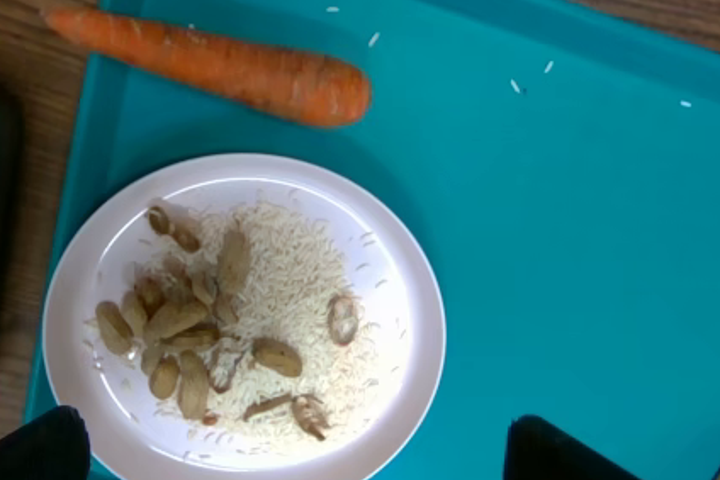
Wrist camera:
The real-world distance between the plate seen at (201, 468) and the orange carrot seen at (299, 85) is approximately 20.1 cm.
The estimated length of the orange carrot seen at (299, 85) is 12.0 cm.
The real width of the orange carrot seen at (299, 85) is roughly 2.1 cm.
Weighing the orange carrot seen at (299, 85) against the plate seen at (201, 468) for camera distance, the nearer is the orange carrot.
